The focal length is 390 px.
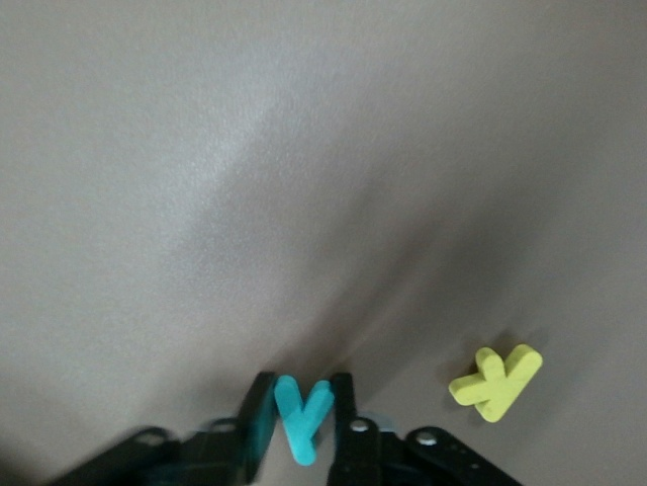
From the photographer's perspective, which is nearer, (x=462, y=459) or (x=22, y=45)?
(x=462, y=459)

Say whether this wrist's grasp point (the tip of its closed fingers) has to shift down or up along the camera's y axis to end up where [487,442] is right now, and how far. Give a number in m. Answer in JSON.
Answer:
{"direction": "down", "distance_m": 0.020}

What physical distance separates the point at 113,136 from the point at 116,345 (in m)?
0.08

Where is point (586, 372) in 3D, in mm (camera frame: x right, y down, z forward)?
(107, 51, 160)

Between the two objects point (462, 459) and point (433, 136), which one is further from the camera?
point (433, 136)

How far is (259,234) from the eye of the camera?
14.9 centimetres

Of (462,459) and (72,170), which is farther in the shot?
(72,170)

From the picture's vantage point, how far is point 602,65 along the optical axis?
14.5 cm

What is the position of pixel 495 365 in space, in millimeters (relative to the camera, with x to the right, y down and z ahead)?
(66, 46, 152)

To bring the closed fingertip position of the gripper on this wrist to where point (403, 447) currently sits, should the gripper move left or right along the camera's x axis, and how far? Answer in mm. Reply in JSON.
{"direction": "right", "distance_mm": 33}

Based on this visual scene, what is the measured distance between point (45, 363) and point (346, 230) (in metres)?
0.13

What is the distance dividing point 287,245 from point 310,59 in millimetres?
69

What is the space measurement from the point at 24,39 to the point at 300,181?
0.11 meters

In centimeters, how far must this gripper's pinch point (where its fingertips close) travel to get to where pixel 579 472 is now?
12.3

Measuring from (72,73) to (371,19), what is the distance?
11.0 centimetres

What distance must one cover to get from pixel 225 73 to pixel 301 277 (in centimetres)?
8.0

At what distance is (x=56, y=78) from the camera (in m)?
0.14

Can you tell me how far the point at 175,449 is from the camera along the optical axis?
0.366 ft

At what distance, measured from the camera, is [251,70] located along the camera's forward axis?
0.14 meters

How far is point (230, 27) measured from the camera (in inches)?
5.51

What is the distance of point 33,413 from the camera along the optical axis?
0.15 m

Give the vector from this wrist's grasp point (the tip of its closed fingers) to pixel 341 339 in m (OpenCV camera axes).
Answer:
(0.016, -0.026, -0.009)

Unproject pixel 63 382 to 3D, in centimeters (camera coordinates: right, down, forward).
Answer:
(-10.5, 5.4, 15.4)

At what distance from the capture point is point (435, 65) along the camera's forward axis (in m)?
0.14

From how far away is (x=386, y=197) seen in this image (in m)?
0.15
